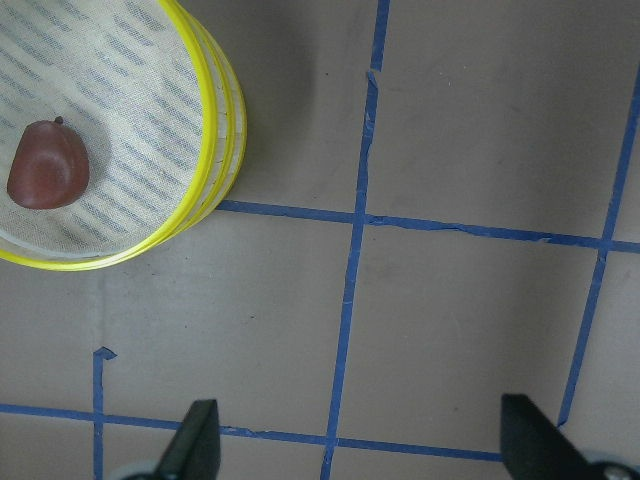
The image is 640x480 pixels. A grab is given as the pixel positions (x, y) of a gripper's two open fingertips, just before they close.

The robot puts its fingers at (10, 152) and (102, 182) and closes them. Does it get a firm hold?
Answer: Yes

